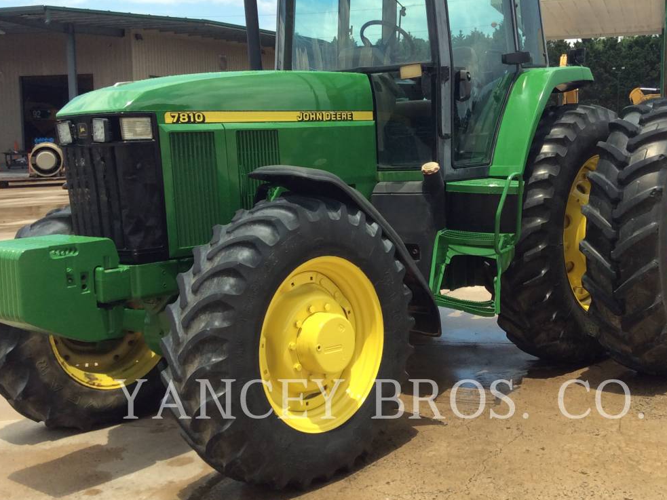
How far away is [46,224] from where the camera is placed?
4.06 m

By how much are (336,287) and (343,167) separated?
0.91 meters

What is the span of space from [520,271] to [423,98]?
3.75 ft

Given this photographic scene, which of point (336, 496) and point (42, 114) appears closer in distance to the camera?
point (336, 496)

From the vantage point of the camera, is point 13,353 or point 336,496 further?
point 13,353

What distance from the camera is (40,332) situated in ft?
11.8

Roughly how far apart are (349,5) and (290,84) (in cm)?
91

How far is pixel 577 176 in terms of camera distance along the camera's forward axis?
4860 mm

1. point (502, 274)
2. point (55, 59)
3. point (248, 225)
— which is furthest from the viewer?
point (55, 59)

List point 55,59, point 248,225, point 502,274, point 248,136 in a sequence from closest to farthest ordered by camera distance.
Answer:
1. point 248,225
2. point 248,136
3. point 502,274
4. point 55,59

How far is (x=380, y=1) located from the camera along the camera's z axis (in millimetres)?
4515

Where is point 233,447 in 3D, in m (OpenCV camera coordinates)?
(-0.38, 0.75, 3.13)

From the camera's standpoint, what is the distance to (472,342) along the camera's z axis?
18.9 feet

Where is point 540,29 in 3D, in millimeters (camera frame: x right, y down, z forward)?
(1402, -1493, 5360)

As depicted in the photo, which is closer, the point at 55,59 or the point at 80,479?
the point at 80,479

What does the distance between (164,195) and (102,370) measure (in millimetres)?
1191

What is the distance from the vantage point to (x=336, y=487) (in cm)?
345

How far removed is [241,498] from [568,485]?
52.9 inches

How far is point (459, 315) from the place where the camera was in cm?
672

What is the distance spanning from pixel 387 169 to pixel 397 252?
0.86 m

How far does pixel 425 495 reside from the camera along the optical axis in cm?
331

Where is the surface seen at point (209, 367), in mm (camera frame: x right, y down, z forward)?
(-462, 436, 3057)

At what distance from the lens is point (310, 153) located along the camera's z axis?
13.6ft
